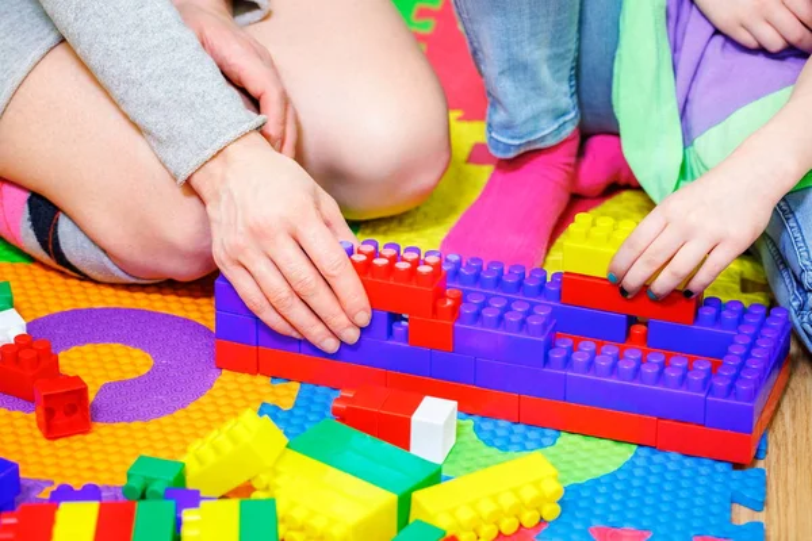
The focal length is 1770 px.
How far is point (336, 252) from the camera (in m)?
1.082
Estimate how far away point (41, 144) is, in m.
1.187
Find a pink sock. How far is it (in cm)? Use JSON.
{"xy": [517, 207], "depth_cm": 129.7}
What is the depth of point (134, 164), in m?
1.173
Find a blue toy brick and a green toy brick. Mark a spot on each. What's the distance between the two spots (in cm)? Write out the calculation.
Blue toy brick: pixel (636, 384), depth ≈ 106.7 cm
Green toy brick: pixel (368, 461), depth ≈ 101.4 cm
Difference across the image ≈ 16.6 cm
Depth difference = 106.7 − 101.4 = 5.3 cm
Total distance = √(difference across the image² + depth difference²) = √(16.6² + 5.3²) = 17.4 cm
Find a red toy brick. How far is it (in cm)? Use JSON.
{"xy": [588, 421], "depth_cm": 109.0}
